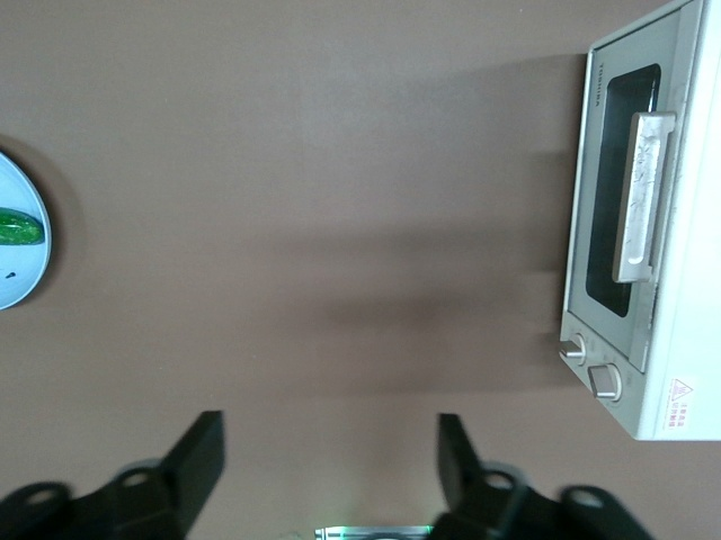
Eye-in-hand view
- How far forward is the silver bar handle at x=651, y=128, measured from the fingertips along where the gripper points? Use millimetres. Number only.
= 198
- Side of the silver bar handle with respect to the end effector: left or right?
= right
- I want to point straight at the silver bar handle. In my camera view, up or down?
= up
